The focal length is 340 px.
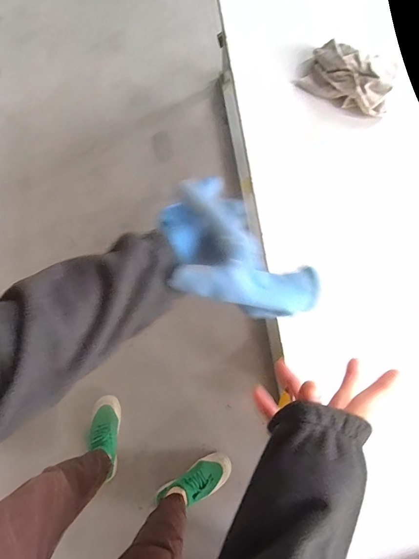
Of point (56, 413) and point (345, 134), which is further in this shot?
point (56, 413)

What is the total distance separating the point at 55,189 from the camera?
1.432 meters

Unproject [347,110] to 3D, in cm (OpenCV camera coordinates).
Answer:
(22.9, -28.1, 56.6)

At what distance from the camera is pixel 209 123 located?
1.505m

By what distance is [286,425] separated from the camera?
0.288m

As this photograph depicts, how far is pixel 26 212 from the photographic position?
142.9 centimetres

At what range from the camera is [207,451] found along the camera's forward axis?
3.783 feet

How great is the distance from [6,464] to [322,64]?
129.0cm

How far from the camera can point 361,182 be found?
0.594 metres

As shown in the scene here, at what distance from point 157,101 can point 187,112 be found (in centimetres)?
16.2

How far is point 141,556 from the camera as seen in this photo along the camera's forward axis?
25.91 inches

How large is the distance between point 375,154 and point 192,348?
0.850 m

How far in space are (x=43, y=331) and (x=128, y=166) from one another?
1.343 m

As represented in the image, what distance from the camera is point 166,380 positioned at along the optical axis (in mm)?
1210

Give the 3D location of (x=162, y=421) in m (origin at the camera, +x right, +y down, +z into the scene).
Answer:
(-0.165, 0.498, 1.197)

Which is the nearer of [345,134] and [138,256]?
[138,256]

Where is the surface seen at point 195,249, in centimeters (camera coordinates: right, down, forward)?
(-1.5, -3.1, 35.5)

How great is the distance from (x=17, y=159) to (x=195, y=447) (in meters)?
1.410

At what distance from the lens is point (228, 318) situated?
118.7 centimetres

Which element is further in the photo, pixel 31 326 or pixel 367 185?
pixel 367 185

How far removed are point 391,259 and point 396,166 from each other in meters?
0.162

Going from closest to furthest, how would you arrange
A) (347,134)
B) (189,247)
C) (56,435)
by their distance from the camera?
(189,247) < (347,134) < (56,435)

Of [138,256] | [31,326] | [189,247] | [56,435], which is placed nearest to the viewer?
[31,326]
